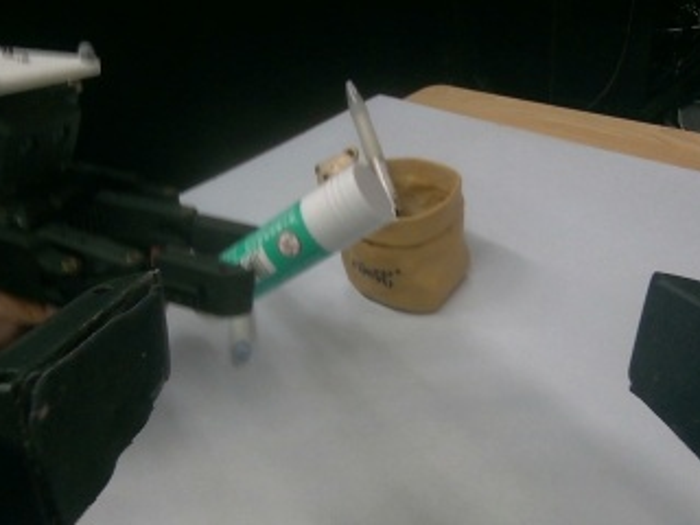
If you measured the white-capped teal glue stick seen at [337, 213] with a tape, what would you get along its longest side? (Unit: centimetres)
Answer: 6.3cm
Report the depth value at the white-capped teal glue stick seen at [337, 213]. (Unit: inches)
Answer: 6.7in
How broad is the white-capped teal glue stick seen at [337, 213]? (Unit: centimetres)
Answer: 2.2cm
